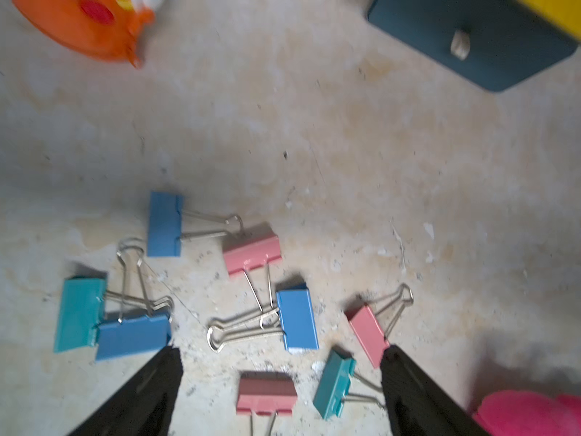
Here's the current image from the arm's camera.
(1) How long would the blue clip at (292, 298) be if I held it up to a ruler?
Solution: 5.1 cm.
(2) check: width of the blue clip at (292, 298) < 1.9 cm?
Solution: No.
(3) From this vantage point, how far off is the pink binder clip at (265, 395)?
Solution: 20.9 cm.
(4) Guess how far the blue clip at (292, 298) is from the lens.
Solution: 21.9 cm.
